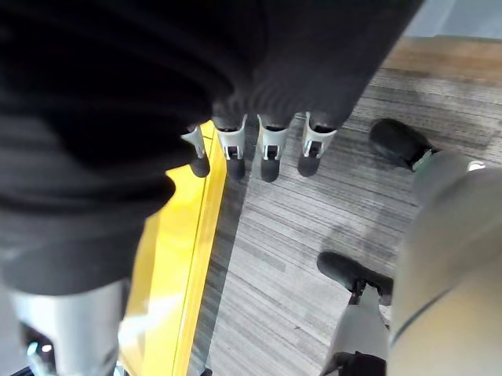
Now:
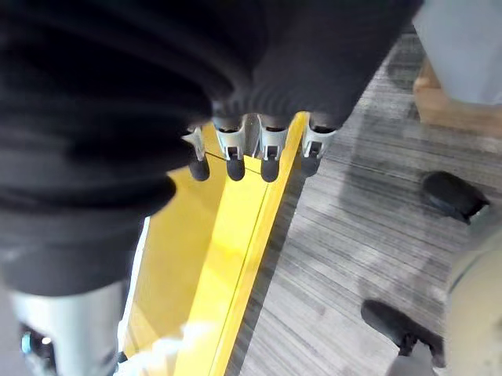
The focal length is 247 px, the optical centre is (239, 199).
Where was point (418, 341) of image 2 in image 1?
[367, 285]
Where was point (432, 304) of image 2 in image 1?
[380, 249]
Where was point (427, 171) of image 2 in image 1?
[374, 119]
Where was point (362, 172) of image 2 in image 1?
hidden
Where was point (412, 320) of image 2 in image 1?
[363, 266]
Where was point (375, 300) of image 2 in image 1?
[329, 251]
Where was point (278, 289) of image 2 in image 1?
[241, 253]
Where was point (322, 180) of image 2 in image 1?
hidden
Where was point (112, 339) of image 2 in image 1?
on the gripper
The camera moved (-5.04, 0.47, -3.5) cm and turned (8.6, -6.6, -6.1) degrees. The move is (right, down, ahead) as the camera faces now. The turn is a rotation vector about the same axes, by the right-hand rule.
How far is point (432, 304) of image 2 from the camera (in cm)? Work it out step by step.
Match in image 1: (380, 249)
Lens distortion: small
Without the rotation = (380, 249) rotated by (-8.6, 6.6, 6.1) degrees = (420, 313)
Shift in x = 420 - 432 = -12 px
Pixels from centre = 420 - 239 = 181 px
Depth = (focal length * move right - pixels from centre * move ahead) / shift = (247 * (-5.04) - 181 * (-3.5)) / (-12) = (-1244.88 - (-633.5)) / (-12) = -611.38 / (-12) = 50.9 cm
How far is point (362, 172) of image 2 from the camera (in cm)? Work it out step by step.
Match in image 1: hidden, so can't triangulate
Estimated depth: about 58.7 cm
